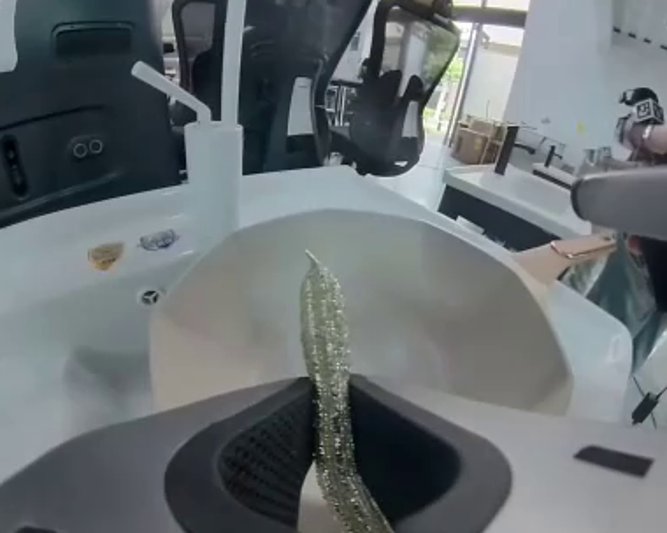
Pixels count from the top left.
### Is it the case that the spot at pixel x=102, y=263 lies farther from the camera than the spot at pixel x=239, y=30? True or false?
True.

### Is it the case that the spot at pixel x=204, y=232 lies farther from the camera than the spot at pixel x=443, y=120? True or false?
False.

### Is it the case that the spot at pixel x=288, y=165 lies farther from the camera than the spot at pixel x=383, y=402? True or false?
True.

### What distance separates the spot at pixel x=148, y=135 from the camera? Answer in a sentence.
The spot at pixel x=148, y=135 has a depth from the camera of 14.7 in.

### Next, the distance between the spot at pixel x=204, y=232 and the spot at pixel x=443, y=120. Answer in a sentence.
The Euclidean distance from the spot at pixel x=204, y=232 to the spot at pixel x=443, y=120 measures 194.6 in.

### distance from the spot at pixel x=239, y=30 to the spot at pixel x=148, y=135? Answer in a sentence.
The vector from the spot at pixel x=239, y=30 to the spot at pixel x=148, y=135 has a length of 12.4 in.

